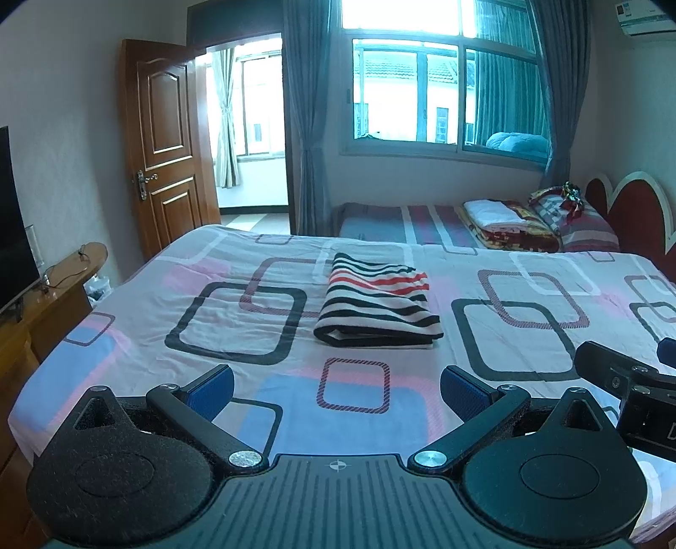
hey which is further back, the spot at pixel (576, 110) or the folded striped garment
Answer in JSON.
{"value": "spot at pixel (576, 110)"}
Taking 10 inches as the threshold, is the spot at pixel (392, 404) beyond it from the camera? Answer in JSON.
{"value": true}
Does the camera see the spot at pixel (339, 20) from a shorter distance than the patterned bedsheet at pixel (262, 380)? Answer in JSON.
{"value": false}
